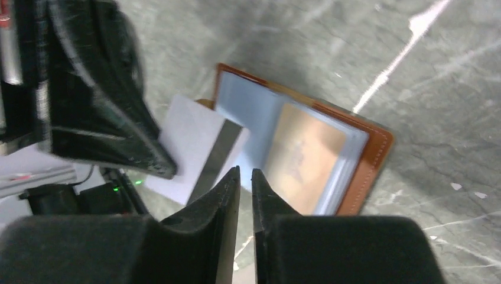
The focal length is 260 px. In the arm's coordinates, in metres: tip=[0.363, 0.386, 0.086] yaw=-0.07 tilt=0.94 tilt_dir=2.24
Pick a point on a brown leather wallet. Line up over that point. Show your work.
Brown leather wallet: pixel (380, 142)
Spot straight below the gripper: (299, 153)
Error right in the image ≈ 0.052 m
Error up in the image ≈ 0.016 m
Image right, in the arm's axes = (cos(yaw), sin(yaw)) = (cos(-0.07), sin(-0.07)) = (0.998, -0.070)
Image up, in the arm's axes = (-sin(yaw), cos(yaw)) = (0.070, 0.998)
Move = error right × image right + error up × image up = 0.052 × (0.998, -0.070) + 0.016 × (0.070, 0.998) = (0.053, 0.012) m
Target = tip + move = (0.363, 0.386) + (0.053, 0.012) = (0.416, 0.398) m
Length of the move = √(0.053² + 0.012²) = 0.054 m
Lined up already (within 0.02 m)? 0.054 ≥ 0.02, so no
